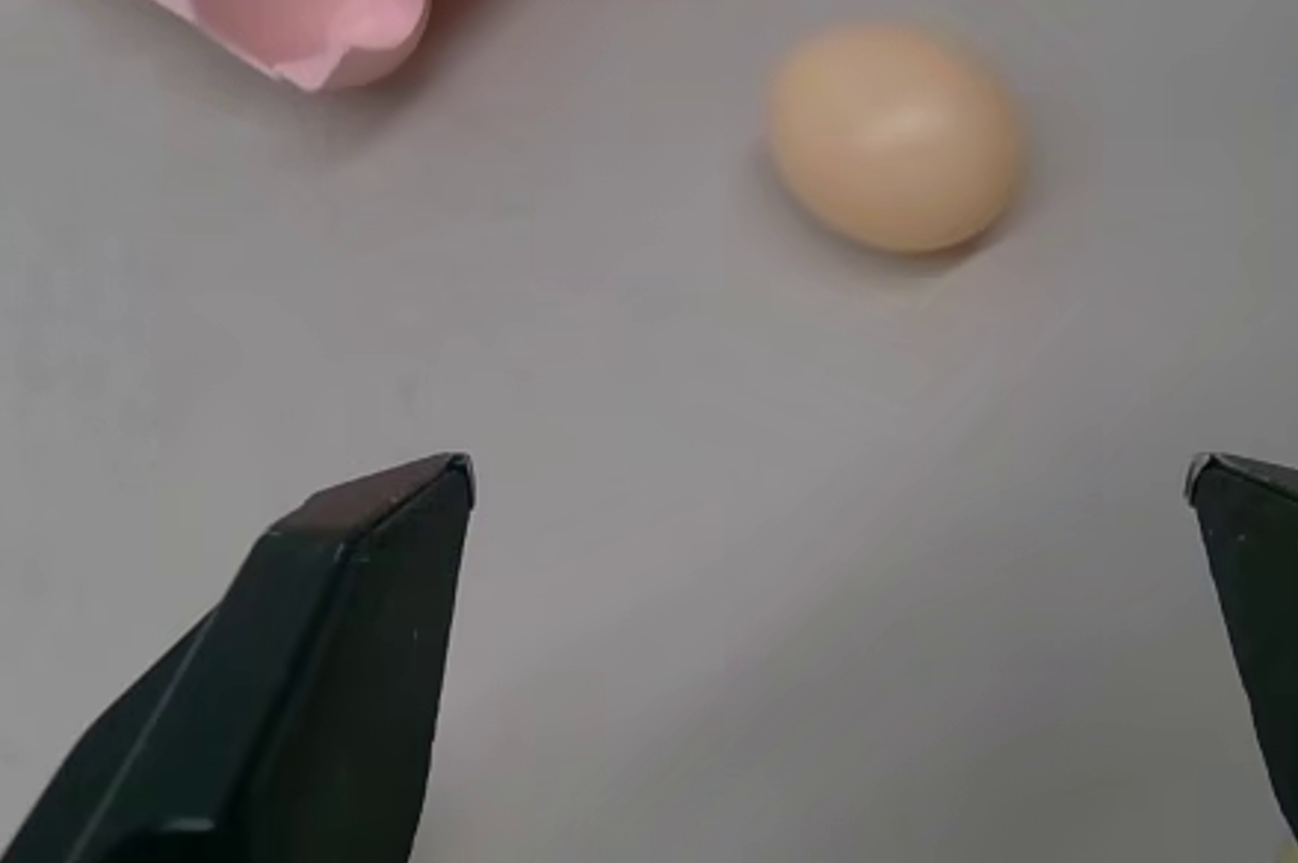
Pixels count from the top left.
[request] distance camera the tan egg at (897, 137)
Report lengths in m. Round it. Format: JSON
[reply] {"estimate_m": 0.19}
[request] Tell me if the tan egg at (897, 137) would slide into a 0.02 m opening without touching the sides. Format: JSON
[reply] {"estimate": false}
